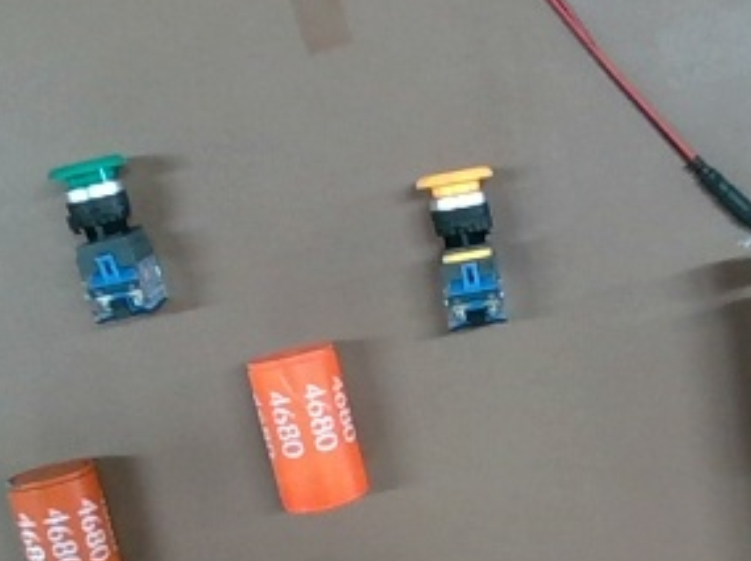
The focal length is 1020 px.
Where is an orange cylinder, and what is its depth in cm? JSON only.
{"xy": [59, 501], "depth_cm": 52.3}
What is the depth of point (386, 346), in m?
0.55
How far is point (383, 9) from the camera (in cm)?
50.9
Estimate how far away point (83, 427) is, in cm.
55.7
